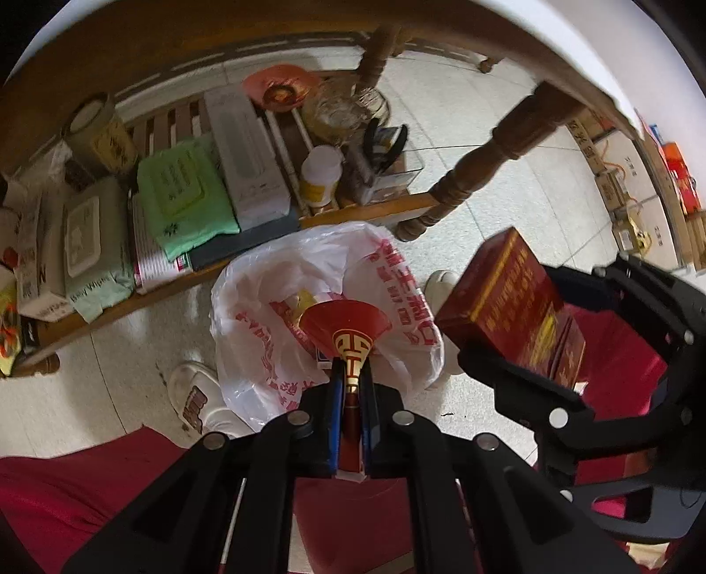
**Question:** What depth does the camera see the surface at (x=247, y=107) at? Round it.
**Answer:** 30 cm.

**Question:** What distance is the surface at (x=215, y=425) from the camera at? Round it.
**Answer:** 35 cm.

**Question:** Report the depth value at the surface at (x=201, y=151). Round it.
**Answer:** 28 cm.

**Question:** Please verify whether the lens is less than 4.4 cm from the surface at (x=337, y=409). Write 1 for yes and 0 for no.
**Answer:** 0

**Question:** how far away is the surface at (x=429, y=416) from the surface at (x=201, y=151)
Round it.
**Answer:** 65 cm.

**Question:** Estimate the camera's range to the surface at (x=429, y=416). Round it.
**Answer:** 55 cm.

